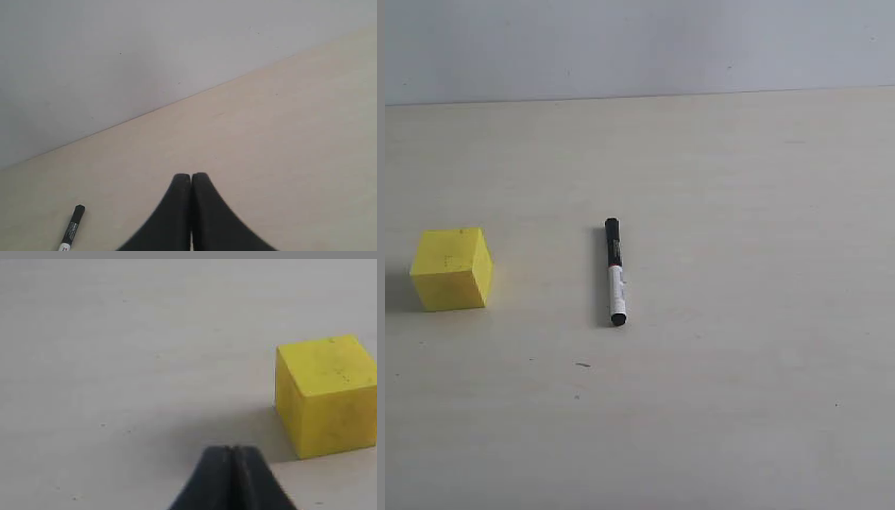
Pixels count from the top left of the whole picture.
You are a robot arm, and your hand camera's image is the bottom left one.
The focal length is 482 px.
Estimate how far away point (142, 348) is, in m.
0.461
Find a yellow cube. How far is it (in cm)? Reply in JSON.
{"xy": [331, 393], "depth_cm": 31.1}
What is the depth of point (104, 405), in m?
0.397
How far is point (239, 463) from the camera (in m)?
0.104
